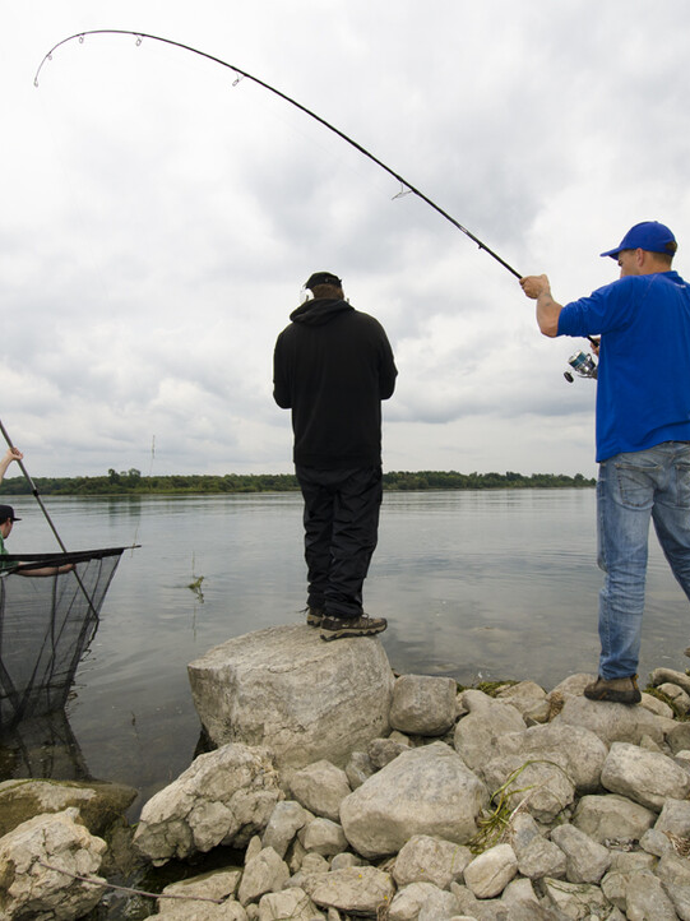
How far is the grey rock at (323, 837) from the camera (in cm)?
335.0
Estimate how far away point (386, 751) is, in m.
4.20
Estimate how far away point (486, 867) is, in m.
2.80
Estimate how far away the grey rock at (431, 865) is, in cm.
294.3
